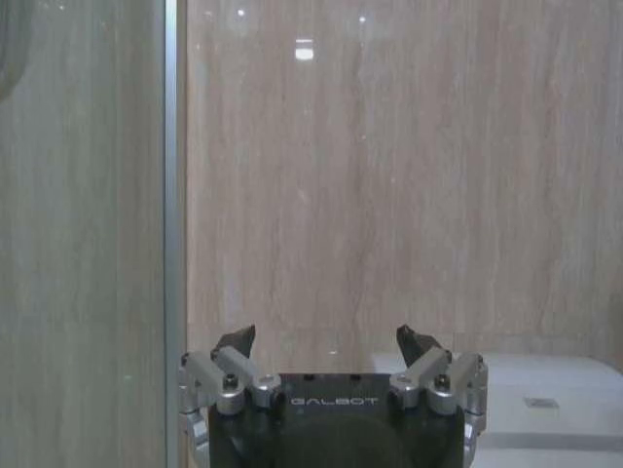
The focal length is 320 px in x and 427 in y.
Pixel (248, 408) and pixel (198, 84): which one is nearer to the camera? Answer: pixel (248, 408)
Is pixel (290, 418) further away from the camera than pixel (29, 62)? (Y/N) Answer: N
How far does pixel (196, 205) lie from the point of view of this shot in cm? No need to be exact. Answer: roughly 62 centimetres
